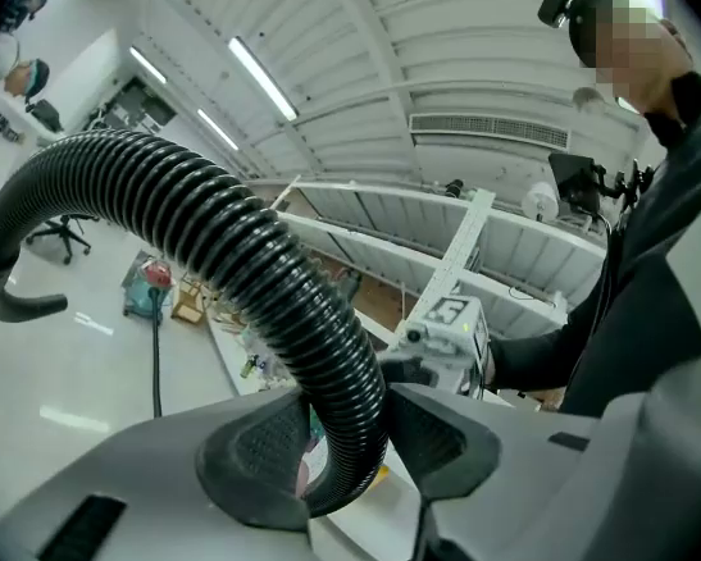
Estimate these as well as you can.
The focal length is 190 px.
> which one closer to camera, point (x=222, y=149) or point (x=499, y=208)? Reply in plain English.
I'd say point (x=499, y=208).
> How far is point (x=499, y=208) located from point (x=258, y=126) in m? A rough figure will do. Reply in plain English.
Roughly 4.3 m in a straight line.
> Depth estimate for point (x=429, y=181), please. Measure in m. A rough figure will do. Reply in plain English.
The depth is 1.9 m.
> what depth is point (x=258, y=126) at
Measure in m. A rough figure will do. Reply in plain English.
It's 3.1 m away.
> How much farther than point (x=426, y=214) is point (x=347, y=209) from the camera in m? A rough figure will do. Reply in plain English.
Close to 0.7 m.
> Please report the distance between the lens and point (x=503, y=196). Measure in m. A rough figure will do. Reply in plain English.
About 1.4 m.
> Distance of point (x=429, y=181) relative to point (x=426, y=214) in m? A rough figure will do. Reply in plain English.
About 0.9 m apart.
